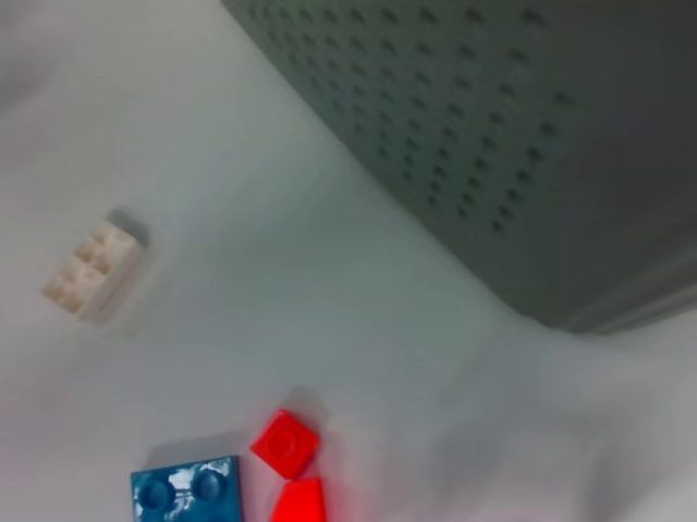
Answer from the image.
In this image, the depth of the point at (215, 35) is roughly 25 cm.
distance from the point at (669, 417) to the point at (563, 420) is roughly 3 cm
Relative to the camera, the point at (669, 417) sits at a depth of 21 cm.
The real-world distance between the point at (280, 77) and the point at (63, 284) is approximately 10 cm.
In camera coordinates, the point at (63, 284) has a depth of 22 cm.
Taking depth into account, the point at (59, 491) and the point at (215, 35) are 17 cm apart.
